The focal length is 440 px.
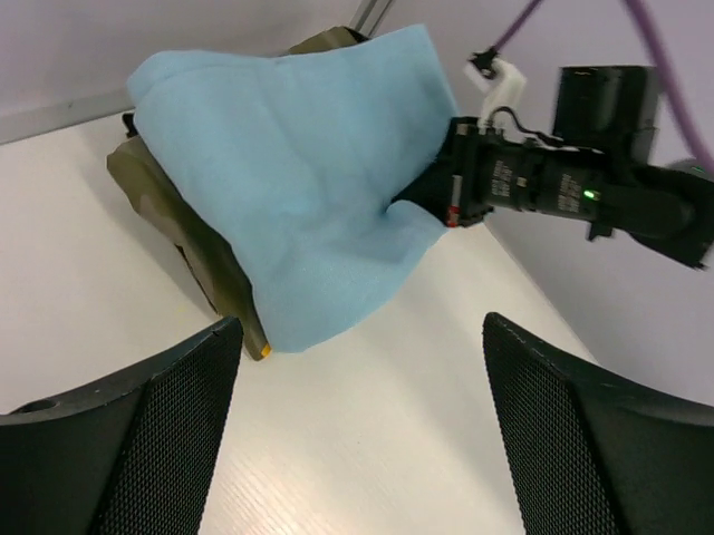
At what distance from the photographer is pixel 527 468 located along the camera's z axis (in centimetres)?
10.8

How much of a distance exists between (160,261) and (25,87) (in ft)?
0.575

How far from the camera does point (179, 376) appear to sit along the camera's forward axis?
9.8 centimetres

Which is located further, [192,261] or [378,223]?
[378,223]

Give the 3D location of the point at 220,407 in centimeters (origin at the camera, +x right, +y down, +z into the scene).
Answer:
(-4.1, 4.0, 12.6)

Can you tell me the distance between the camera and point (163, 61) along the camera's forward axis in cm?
32.1

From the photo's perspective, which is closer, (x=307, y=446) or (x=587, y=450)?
(x=587, y=450)

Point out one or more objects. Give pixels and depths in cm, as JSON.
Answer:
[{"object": "olive garment", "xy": [191, 239], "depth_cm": 33.9}]

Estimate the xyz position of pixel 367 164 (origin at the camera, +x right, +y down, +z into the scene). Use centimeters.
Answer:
(0.4, -10.7, 44.6)

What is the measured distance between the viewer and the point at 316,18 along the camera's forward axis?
557mm

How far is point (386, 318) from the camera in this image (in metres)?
0.457

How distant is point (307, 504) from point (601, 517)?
32.1 cm

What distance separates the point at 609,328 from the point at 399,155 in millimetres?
419

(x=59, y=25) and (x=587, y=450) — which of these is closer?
(x=587, y=450)

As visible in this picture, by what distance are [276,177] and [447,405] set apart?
0.935 feet

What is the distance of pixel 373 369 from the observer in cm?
42.5

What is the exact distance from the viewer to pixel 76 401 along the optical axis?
77 millimetres

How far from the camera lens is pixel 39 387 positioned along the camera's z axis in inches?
11.56
